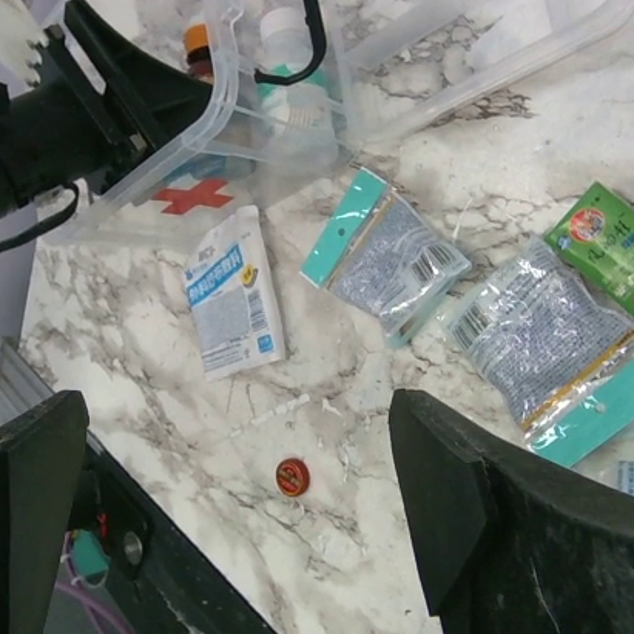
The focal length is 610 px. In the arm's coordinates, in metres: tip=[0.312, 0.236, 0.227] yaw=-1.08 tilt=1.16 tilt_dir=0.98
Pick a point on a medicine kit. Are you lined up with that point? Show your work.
Medicine kit: at (458, 25)
Going straight down, the gripper lands at: (553, 382)
Gap right in the image: about -0.044 m
Gap up in the image: about 0.197 m
Image right, in the arm's axes = (cos(yaw), sin(yaw)) = (cos(-1.08), sin(-1.08)) = (0.471, -0.882)
Image up, in the arm's axes = (-sin(yaw), cos(yaw)) = (0.882, 0.471)
Move = gap right * image right + gap up * image up = -0.044 * (0.471, -0.882) + 0.197 * (0.882, 0.471) = (0.153, 0.132) m
Goal = tip + move = (0.312, 0.236) + (0.153, 0.132) = (0.465, 0.368) m
Length of the move = sqrt(0.153^2 + 0.132^2) = 0.202 m
Lined up (within 0.02 m)? 0.202 >= 0.02, so no
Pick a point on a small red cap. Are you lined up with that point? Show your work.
Small red cap: at (290, 472)
Going straight down, the gripper lands at: (553, 382)
Gap right in the image: about -0.181 m
Gap up in the image: about -0.064 m
Image right, in the arm's axes = (cos(yaw), sin(yaw)) = (cos(-1.08), sin(-1.08)) = (0.471, -0.882)
Image up, in the arm's axes = (-sin(yaw), cos(yaw)) = (0.882, 0.471)
Move = gap right * image right + gap up * image up = -0.181 * (0.471, -0.882) + (-0.064) * (0.882, 0.471) = (-0.142, 0.129) m
Goal = tip + move = (0.312, 0.236) + (-0.142, 0.129) = (0.170, 0.365) m
Length of the move = sqrt((-0.142)^2 + 0.129^2) = 0.192 m
Lined up (within 0.02 m)? 0.192 >= 0.02, so no
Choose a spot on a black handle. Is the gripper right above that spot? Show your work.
Black handle: at (281, 79)
Going straight down, the gripper lands at: (553, 382)
Gap right in the image: about -0.137 m
Gap up in the image: about 0.183 m
Image right, in the arm's axes = (cos(yaw), sin(yaw)) = (cos(-1.08), sin(-1.08)) = (0.471, -0.882)
Image up, in the arm's axes = (-sin(yaw), cos(yaw)) = (0.882, 0.471)
Move = gap right * image right + gap up * image up = -0.137 * (0.471, -0.882) + 0.183 * (0.882, 0.471) = (0.097, 0.207) m
Goal = tip + move = (0.312, 0.236) + (0.097, 0.207) = (0.409, 0.443) m
Length of the move = sqrt(0.097^2 + 0.207^2) = 0.229 m
Lined up (within 0.02 m)? 0.229 >= 0.02, so no
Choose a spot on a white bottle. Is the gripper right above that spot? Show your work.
White bottle: at (301, 128)
Going straight down, the gripper lands at: (553, 382)
Gap right in the image: about -0.130 m
Gap up in the image: about 0.152 m
Image right, in the arm's axes = (cos(yaw), sin(yaw)) = (cos(-1.08), sin(-1.08)) = (0.471, -0.882)
Image up, in the arm's axes = (-sin(yaw), cos(yaw)) = (0.882, 0.471)
Move = gap right * image right + gap up * image up = -0.130 * (0.471, -0.882) + 0.152 * (0.882, 0.471) = (0.073, 0.186) m
Goal = tip + move = (0.312, 0.236) + (0.073, 0.186) = (0.385, 0.422) m
Length of the move = sqrt(0.073^2 + 0.186^2) = 0.200 m
Lined up (within 0.02 m)? 0.200 >= 0.02, so no
